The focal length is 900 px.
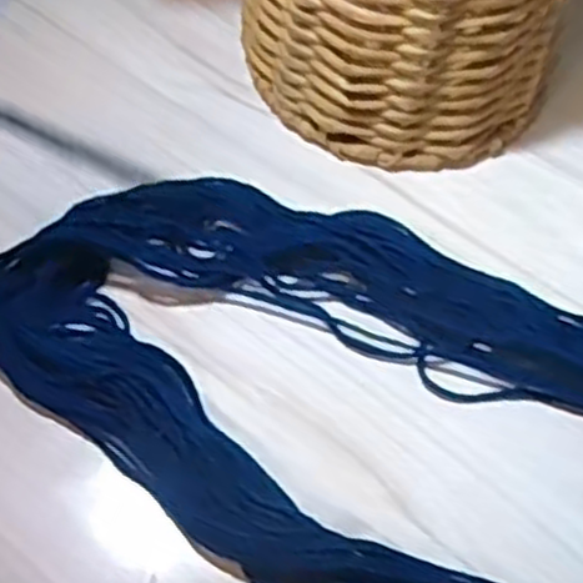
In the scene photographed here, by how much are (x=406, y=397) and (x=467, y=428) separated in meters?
0.027

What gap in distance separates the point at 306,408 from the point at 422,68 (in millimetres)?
147

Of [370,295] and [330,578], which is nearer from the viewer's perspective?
[330,578]

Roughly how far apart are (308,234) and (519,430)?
118 mm

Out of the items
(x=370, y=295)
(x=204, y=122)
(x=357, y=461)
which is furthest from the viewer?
(x=204, y=122)

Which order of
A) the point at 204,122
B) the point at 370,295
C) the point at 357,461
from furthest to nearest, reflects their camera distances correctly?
the point at 204,122 → the point at 370,295 → the point at 357,461

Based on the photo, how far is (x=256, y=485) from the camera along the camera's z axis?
0.327m

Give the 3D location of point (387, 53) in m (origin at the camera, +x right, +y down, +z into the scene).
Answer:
(0.037, -0.093, 0.387)

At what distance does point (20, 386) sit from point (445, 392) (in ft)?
0.557

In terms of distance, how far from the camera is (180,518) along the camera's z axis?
32.7 centimetres

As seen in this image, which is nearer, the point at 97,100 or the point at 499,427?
the point at 499,427

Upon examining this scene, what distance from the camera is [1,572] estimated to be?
0.319m

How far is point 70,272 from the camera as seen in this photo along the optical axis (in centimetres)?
37.2

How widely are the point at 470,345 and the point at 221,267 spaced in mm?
108

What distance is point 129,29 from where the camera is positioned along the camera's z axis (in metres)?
0.476

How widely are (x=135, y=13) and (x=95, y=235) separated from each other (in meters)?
0.159

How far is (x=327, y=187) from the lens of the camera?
1.369ft

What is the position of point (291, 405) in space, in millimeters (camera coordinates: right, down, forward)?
(0, 46, 358)

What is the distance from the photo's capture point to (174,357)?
0.362 meters

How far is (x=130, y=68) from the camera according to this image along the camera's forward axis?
1.508ft

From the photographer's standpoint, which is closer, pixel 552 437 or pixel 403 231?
pixel 552 437

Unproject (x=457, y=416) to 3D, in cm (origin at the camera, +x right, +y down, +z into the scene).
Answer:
(6.5, 5.0, 36.1)

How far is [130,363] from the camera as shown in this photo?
349mm
